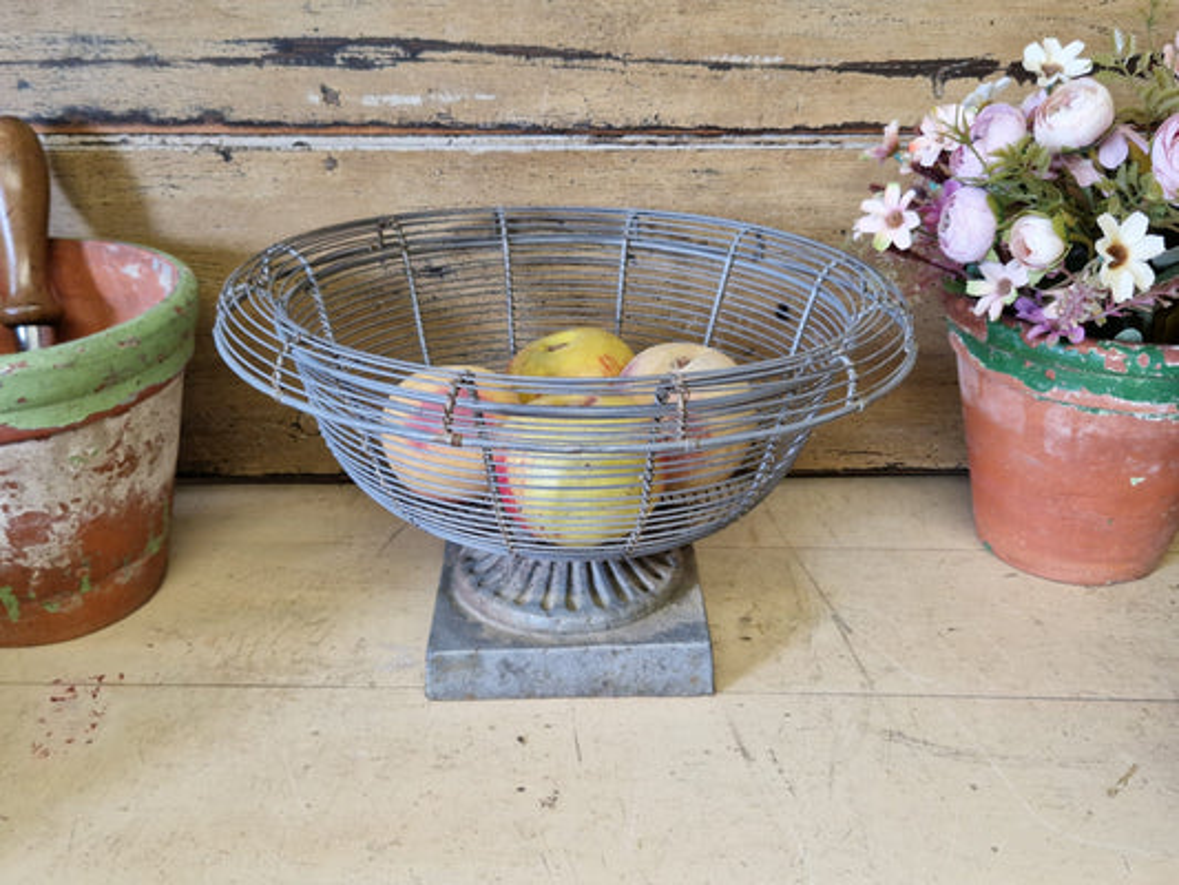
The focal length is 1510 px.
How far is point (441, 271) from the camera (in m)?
0.911
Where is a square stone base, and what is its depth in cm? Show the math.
Location: (571, 658)
Edges: (428, 658), (711, 649)
Size in the image = sqrt((711 - 428)**2 + (658 - 649)**2) = 283 px
Real size ~ 14.3 cm
Distance = focal length * real size / size in the image = 1510 * 14.3 / 283 = 76.3 cm
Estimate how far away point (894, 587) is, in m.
0.858
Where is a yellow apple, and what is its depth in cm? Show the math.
Location: (576, 474)
Edges: (501, 452), (655, 496)
Size in the image = sqrt((655 - 501)**2 + (496 - 452)**2) = 160 px
Real size ~ 7.7 cm
Distance = focal length * real size / size in the image = 1510 * 7.7 / 160 = 72.7 cm
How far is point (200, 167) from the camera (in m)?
0.898
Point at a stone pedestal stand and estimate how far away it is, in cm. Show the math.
Location: (567, 627)
Edges: (432, 629), (706, 627)
Size in the image = sqrt((706 - 432)**2 + (629 - 627)**2) = 274 px
Real size ~ 14.0 cm
Distance = focal length * real size / size in the image = 1510 * 14.0 / 274 = 77.2 cm
